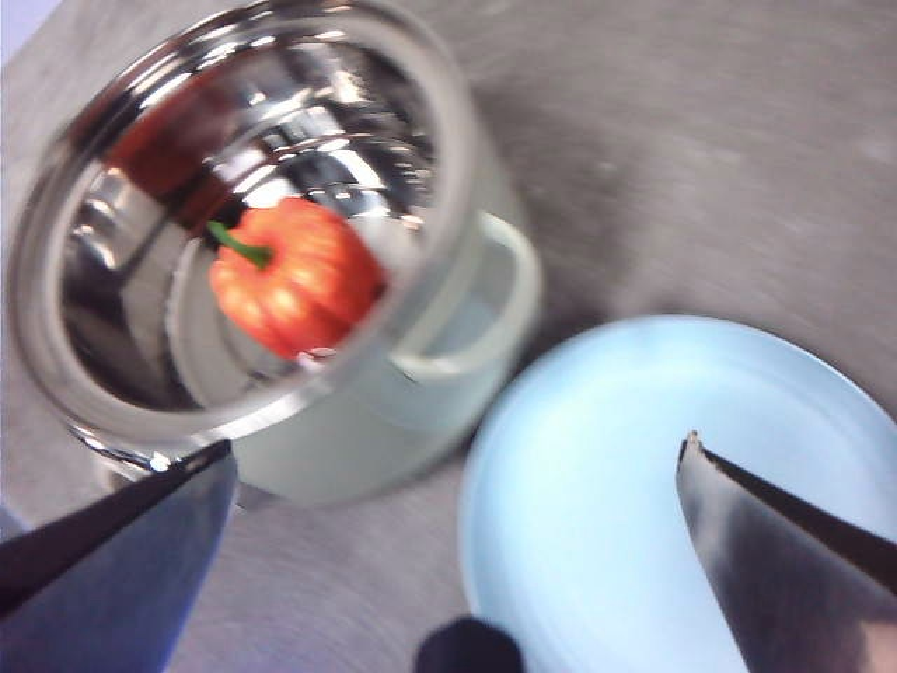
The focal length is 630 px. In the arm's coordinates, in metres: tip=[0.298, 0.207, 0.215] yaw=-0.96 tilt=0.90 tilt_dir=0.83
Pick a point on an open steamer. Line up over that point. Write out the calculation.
Open steamer: at (367, 407)
Spot straight below the gripper: (564, 580)
Offset right in the picture ≈ -0.063 m
Offset up in the picture ≈ 0.053 m
Picture right, in the arm's axes = (cos(yaw), sin(yaw)) = (cos(-0.96), sin(-0.96)) = (0.574, -0.819)
Picture up, in the arm's axes = (-sin(yaw), cos(yaw)) = (0.819, 0.574)
Move = offset right × picture right + offset up × picture up = -0.063 × (0.574, -0.819) + 0.053 × (0.819, 0.574) = (0.007, 0.082) m
Goal = tip + move = (0.298, 0.207) + (0.007, 0.082) = (0.305, 0.289) m
Distance to move = √(0.007² + 0.082²) = 0.082 m
Lined up before moving (within 0.02 m)? 0.082 ≥ 0.02, so no
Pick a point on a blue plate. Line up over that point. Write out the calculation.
Blue plate: at (631, 477)
Spot straight below the gripper: (564, 580)
Offset right in the picture ≈ 0.037 m
Offset up in the picture ≈ 0.045 m
Picture right, in the arm's axes = (cos(yaw), sin(yaw)) = (cos(-0.96), sin(-0.96)) = (0.574, -0.819)
Picture up, in the arm's axes = (-sin(yaw), cos(yaw)) = (0.819, 0.574)
Move = offset right × picture right + offset up × picture up = 0.037 × (0.574, -0.819) + 0.045 × (0.819, 0.574) = (0.058, -0.004) m
Goal = tip + move = (0.298, 0.207) + (0.058, -0.004) = (0.356, 0.203) m
Distance to move = √(0.058² + (-0.004)²) = 0.058 m
Lined up before moving (within 0.02 m)? 0.058 ≥ 0.02, so no
